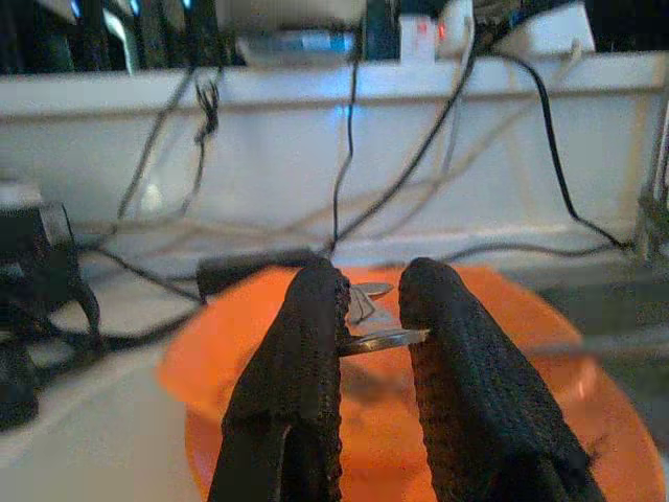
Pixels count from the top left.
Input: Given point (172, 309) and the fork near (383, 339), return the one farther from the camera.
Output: point (172, 309)
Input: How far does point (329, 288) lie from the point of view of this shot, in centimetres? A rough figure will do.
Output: 9 centimetres
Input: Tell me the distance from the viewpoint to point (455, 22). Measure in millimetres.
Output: 482 millimetres
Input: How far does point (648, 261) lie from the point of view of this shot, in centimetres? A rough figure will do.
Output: 51 centimetres
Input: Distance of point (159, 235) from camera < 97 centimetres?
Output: yes
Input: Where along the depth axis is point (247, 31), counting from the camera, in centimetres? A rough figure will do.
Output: 46 centimetres
